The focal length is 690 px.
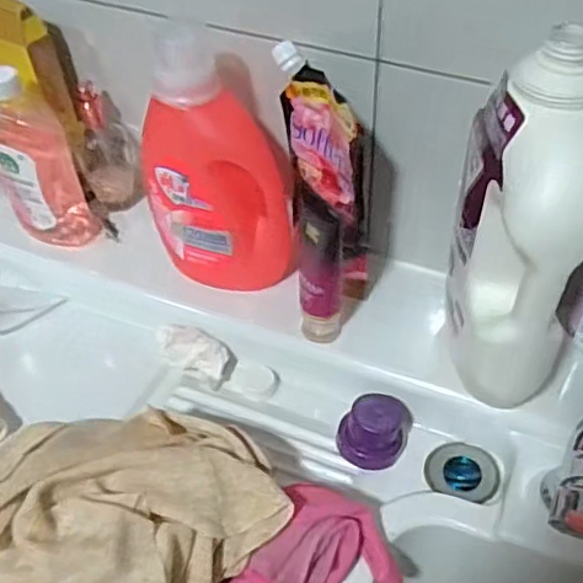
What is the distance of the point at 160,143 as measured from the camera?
2.006ft

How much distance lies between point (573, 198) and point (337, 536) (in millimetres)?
291

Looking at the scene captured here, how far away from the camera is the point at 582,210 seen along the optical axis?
1.388ft

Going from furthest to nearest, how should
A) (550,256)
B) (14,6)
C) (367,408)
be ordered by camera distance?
(14,6) > (367,408) > (550,256)

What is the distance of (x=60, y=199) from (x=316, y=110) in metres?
0.288

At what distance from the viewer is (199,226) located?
2.138 ft

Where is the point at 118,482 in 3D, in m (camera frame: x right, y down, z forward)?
(-0.125, 0.140, 0.500)

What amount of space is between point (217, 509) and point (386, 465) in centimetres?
17.5

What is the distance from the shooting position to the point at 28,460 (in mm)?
492

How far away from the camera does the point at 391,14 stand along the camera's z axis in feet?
2.085

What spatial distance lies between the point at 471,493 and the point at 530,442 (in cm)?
6.9

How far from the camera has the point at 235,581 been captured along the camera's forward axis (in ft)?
1.606

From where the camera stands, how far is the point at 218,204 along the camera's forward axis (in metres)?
0.636

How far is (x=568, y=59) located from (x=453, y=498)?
1.159ft

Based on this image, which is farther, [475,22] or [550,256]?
[475,22]

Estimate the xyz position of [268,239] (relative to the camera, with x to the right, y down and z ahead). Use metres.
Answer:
(-0.021, -0.048, 0.660)

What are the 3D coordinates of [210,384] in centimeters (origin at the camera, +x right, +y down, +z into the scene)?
(-7.6, 9.0, 66.1)

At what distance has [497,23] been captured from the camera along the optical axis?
2.035 ft

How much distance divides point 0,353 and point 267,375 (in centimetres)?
27.0

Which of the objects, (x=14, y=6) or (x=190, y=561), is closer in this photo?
(x=190, y=561)

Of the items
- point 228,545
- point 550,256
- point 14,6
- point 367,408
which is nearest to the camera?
point 550,256

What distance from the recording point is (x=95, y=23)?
70.7 cm

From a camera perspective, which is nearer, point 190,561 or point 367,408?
point 190,561
